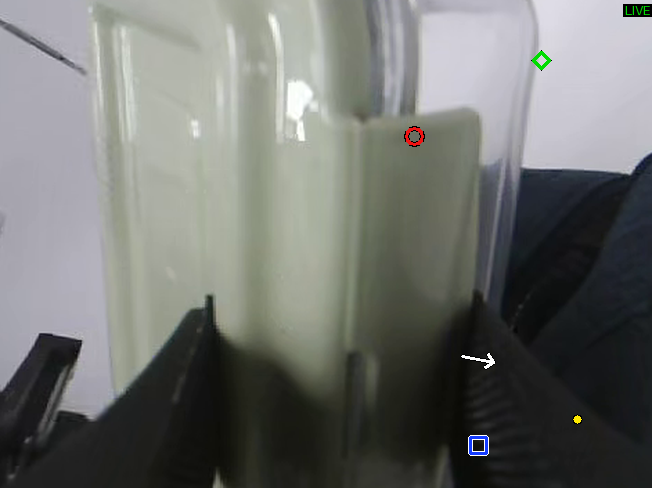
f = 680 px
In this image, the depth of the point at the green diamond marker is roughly 19.0 in.
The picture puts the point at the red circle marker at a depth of 3.7 in.
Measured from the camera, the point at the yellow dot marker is 3.2 in away.
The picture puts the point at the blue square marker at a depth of 3.8 in.
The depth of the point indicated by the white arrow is 3.7 in.
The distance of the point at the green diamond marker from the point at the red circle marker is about 16.9 in.
